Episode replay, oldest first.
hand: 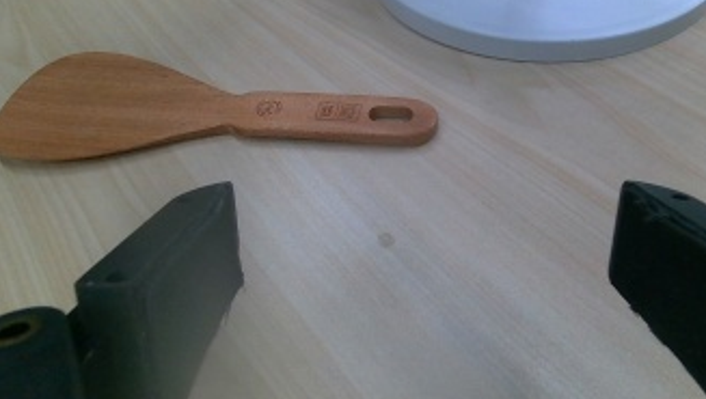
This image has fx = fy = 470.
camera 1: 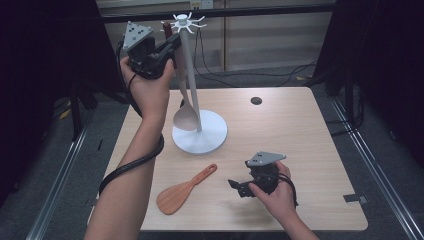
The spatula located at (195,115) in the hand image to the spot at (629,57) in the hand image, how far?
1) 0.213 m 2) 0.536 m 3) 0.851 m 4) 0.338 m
1
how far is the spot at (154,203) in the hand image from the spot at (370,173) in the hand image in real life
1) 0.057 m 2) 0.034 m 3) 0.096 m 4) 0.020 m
3
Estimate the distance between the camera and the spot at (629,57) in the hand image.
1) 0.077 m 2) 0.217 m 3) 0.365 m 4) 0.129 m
2
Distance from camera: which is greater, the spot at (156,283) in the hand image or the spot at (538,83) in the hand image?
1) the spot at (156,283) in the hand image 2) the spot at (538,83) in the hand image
2
